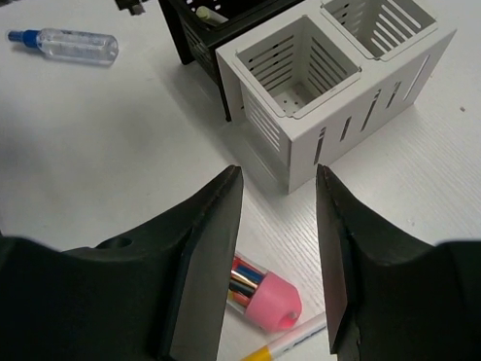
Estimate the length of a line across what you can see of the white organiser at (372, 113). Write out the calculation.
Physical size ≈ 19.7 cm
Opposite edges: (251, 123), (418, 0)
Size in the image = √((418 - 251)² + (123 - 0)²) = 207 px
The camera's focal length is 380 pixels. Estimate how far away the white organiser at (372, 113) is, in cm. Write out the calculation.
Depth = focal length · physical size / size in the image = 380 · 19.7 / 207 = 36.2 cm
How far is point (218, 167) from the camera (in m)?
0.409
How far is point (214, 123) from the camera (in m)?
0.433
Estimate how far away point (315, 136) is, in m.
0.312
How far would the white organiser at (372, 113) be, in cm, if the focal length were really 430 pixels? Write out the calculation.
Depth = focal length · physical size / size in the image = 430 · 19.7 / 207 = 40.9 cm
